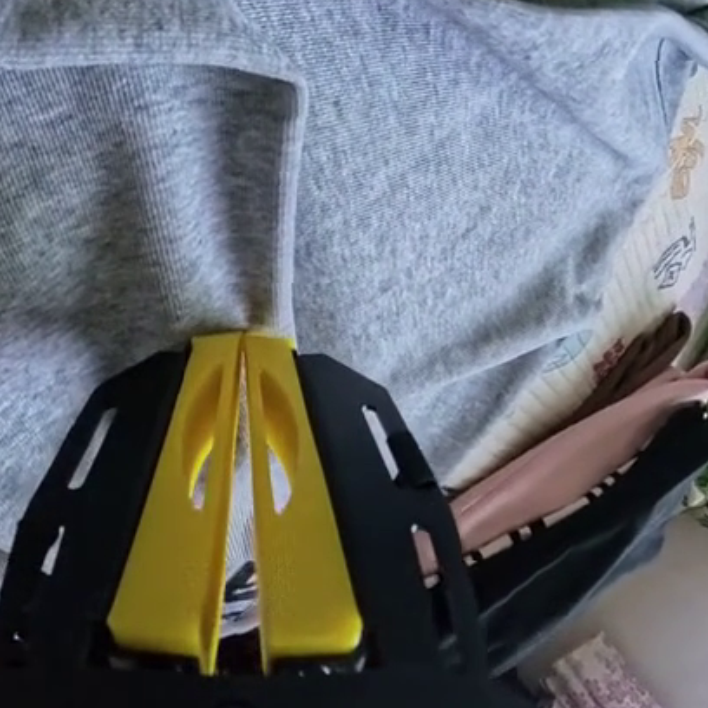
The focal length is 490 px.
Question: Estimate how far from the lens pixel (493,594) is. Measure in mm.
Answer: About 365 millimeters from the camera.

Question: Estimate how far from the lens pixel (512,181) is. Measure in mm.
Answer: About 222 millimeters from the camera.

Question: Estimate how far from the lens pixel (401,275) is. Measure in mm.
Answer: About 204 millimeters from the camera.

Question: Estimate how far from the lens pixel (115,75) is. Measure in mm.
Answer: About 103 millimeters from the camera.

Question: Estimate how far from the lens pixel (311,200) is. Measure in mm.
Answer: About 161 millimeters from the camera.

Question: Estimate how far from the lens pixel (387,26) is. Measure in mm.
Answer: About 150 millimeters from the camera.

